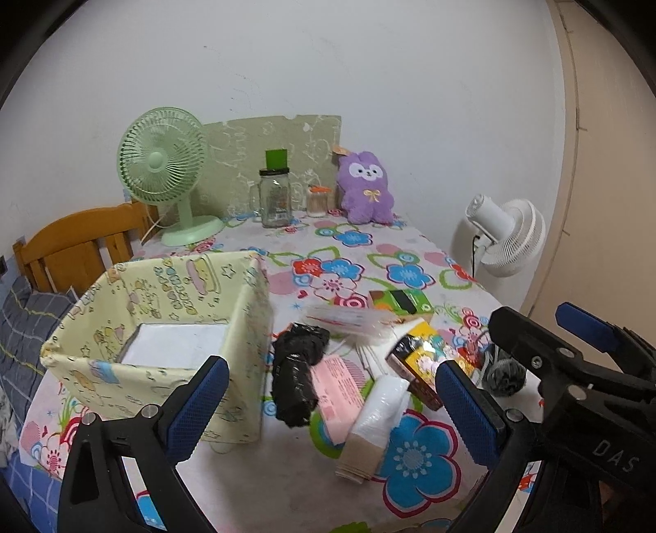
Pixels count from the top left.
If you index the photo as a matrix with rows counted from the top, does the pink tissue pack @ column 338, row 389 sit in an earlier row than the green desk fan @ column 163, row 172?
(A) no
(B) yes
A
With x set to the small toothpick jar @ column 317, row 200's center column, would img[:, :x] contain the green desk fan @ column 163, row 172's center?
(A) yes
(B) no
A
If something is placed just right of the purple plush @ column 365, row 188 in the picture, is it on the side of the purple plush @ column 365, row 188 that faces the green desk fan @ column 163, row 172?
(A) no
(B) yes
A
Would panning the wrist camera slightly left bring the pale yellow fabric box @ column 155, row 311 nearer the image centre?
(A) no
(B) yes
B
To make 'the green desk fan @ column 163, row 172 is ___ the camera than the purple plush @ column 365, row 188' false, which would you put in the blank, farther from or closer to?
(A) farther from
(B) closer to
A
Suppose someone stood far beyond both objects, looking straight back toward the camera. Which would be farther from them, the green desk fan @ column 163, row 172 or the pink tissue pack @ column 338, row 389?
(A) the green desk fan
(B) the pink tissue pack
B
